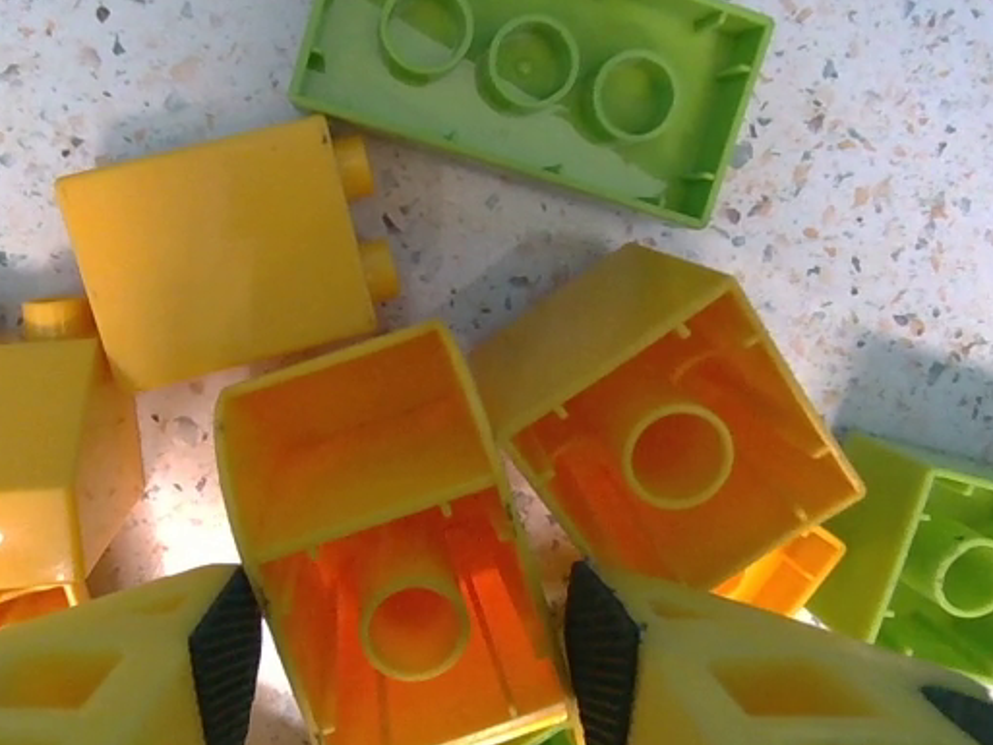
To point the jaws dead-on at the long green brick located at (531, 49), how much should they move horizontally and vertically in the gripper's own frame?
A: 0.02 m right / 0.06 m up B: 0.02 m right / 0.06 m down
A
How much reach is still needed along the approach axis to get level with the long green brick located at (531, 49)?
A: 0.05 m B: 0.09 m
A
